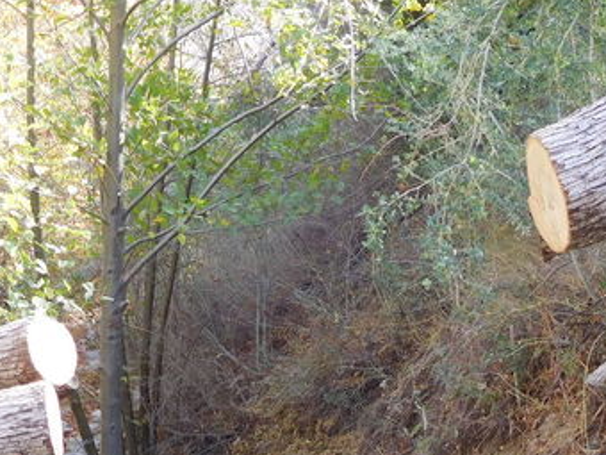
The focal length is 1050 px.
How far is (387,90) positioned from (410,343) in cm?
215

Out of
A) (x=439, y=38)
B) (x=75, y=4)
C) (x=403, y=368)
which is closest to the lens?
(x=439, y=38)

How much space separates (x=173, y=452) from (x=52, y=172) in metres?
3.04

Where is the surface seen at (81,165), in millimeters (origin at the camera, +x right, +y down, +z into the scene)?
(-1917, -529, 9292)

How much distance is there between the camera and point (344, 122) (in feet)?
31.5

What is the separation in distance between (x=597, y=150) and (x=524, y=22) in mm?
2729

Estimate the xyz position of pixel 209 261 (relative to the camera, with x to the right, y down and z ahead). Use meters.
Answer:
(-0.94, 0.35, 10.68)

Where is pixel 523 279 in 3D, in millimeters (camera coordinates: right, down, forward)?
(1430, 336, 6740)

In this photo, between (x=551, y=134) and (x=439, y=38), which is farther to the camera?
(x=439, y=38)

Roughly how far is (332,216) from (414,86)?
357cm

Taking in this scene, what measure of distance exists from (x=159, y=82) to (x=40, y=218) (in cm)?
158

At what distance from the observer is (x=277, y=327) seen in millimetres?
10253

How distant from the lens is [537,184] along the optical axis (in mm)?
3616

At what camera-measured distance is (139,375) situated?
33.9 feet

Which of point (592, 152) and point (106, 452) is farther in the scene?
point (106, 452)

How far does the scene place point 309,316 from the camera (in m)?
9.93

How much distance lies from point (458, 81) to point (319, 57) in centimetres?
161

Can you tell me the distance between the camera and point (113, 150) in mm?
8364

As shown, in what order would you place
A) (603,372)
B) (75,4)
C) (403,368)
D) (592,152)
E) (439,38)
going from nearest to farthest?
(592,152) → (603,372) → (439,38) → (403,368) → (75,4)

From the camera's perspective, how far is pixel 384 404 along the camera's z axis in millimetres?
8201

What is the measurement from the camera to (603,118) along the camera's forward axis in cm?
356

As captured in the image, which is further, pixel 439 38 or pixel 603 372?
pixel 439 38

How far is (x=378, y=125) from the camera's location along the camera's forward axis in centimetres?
923
